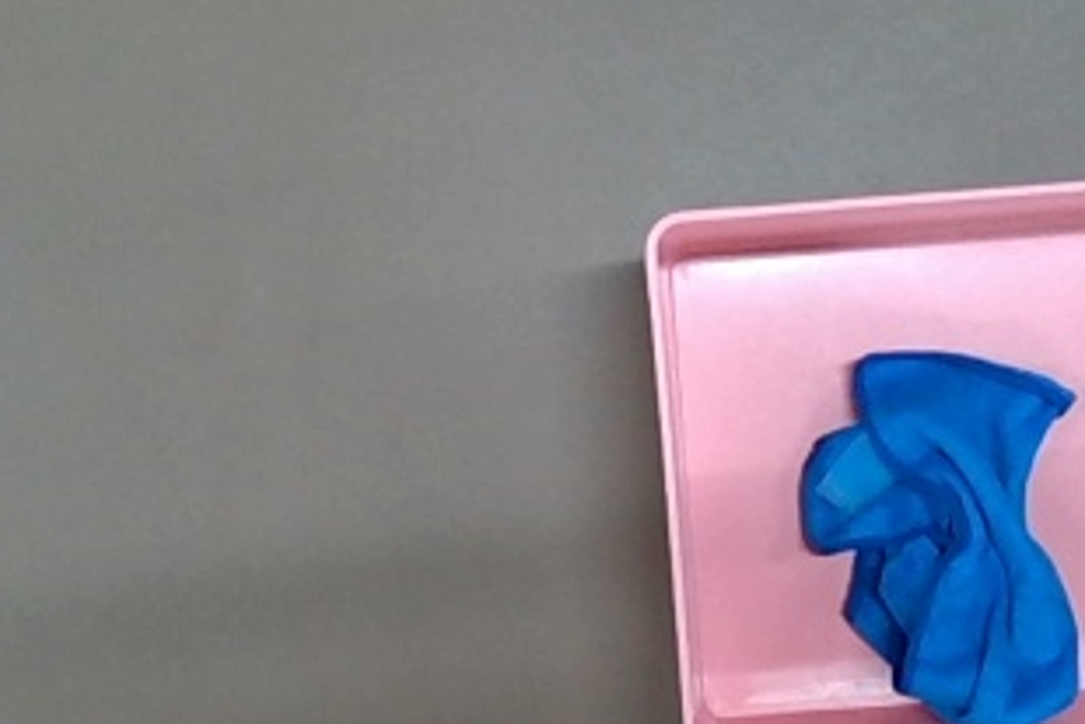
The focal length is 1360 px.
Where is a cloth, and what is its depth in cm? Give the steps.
Location: (918, 487)
Edge pixels: (939, 355), (939, 715)
Size in the image = 715 - 355 = 360 px
Real size ~ 16.0 cm
Depth = focal length * real size / size in the image = 1360 * 16.0 / 360 = 60.4 cm
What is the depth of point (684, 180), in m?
0.605
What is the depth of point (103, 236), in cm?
61.2
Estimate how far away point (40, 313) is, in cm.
61.8
